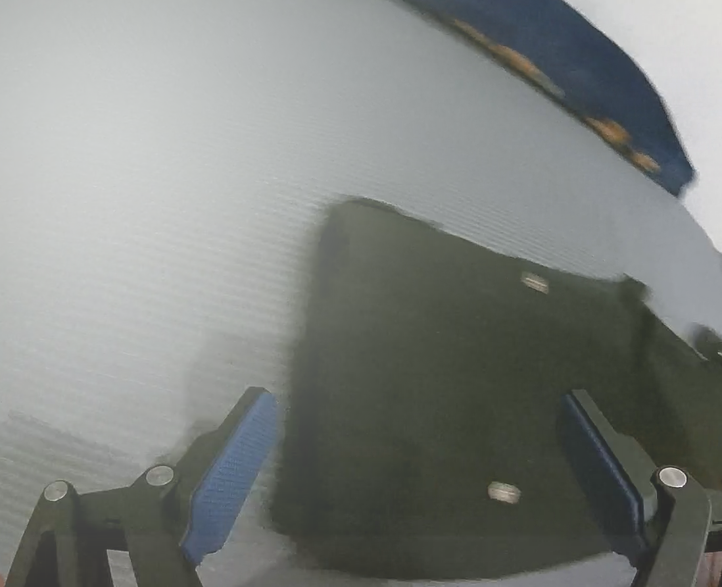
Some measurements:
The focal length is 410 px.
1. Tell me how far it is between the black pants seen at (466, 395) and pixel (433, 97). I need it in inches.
Around 10.5 inches.
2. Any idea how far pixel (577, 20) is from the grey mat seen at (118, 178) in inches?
Around 21.1 inches.
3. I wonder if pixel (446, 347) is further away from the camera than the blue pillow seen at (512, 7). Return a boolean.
False
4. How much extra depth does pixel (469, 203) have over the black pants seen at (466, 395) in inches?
Around 3.9 inches.
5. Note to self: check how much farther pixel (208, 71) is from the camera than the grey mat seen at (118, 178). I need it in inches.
Around 2.0 inches.
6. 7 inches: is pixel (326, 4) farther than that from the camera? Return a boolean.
True
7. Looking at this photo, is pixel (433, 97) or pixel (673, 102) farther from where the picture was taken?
Pixel (673, 102).
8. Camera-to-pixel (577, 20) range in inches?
Around 15.0 inches.
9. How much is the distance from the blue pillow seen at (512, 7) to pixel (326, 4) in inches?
Around 8.7 inches.
